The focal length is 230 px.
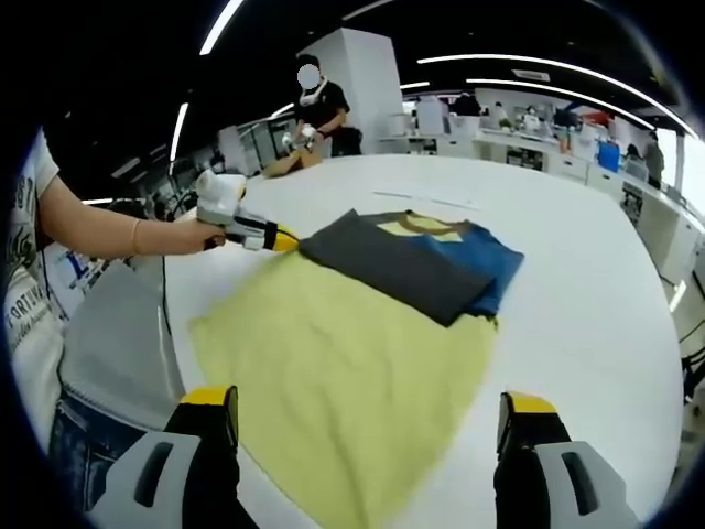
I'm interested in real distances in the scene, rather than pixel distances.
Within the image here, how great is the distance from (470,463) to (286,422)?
0.151 metres

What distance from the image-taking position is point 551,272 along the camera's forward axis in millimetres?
242

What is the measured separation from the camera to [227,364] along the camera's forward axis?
0.738 ft

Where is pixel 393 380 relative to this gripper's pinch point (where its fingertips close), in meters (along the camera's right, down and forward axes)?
(0.014, 0.028, 0.056)

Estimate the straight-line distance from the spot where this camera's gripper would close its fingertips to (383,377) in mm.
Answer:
66

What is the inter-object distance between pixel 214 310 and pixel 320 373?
223mm

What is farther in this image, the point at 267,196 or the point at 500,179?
the point at 267,196

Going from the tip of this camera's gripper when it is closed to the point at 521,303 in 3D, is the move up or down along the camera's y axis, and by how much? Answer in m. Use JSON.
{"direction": "up", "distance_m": 0.031}

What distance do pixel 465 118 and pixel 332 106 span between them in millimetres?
1380

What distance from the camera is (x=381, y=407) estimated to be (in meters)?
0.167

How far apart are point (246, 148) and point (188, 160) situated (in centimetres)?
139.8

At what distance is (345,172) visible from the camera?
2.889 feet

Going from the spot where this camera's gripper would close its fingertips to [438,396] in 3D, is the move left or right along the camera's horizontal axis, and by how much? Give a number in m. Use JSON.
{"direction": "right", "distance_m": 0.049}

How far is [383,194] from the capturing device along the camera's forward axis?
1.849 ft

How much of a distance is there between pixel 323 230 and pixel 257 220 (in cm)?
12.4

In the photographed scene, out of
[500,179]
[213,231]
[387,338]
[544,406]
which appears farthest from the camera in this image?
[500,179]

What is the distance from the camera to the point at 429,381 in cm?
17.6

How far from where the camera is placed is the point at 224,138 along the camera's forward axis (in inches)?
149.95

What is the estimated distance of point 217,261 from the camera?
1.475ft

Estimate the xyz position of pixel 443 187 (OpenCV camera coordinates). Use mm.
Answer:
(206, -242, 545)

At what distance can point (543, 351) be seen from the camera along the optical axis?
168mm

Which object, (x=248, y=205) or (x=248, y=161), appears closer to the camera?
(x=248, y=205)

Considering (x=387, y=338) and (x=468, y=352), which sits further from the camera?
(x=387, y=338)

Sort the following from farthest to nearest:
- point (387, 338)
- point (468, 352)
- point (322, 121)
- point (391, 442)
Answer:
point (322, 121)
point (387, 338)
point (468, 352)
point (391, 442)

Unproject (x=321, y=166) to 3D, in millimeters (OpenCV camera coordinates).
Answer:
(-227, -614, 1130)

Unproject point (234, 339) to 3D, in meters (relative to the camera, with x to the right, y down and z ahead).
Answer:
(-0.161, 0.072, 0.253)

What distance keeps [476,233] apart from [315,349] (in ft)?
0.959
